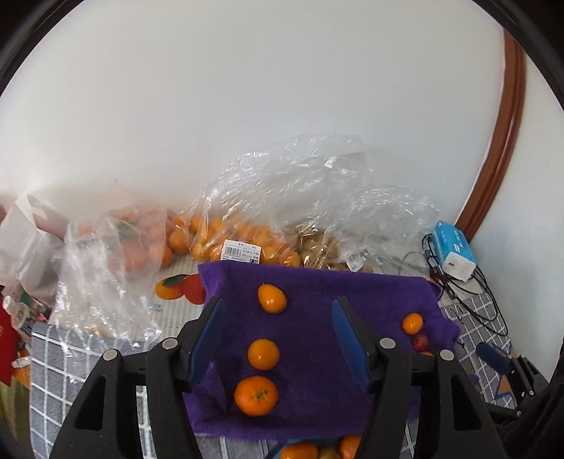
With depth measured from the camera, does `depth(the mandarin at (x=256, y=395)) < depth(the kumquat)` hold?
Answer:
Yes
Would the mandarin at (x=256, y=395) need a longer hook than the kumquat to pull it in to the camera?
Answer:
No
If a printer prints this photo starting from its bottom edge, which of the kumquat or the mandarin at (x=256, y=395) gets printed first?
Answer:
The mandarin
